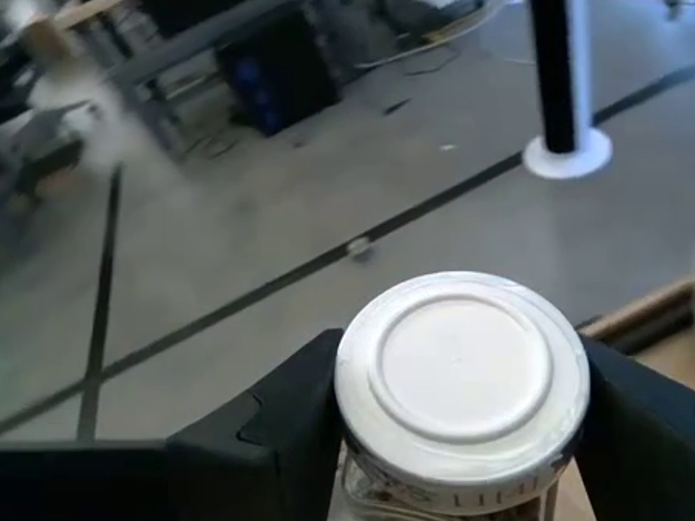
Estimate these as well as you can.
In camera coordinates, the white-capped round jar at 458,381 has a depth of 0.08 m.
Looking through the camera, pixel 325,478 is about 0.09 m away.
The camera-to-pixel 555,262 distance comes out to 1.46 m.
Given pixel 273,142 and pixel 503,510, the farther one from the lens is pixel 273,142.
